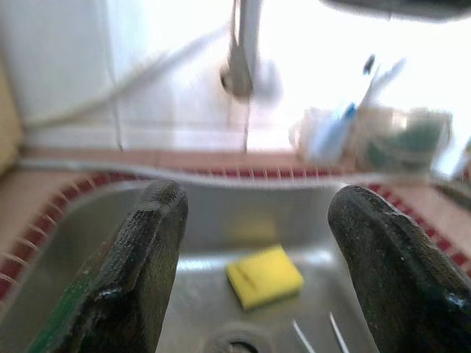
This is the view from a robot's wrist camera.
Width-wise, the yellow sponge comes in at 10 cm.
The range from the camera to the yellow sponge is 42 cm.
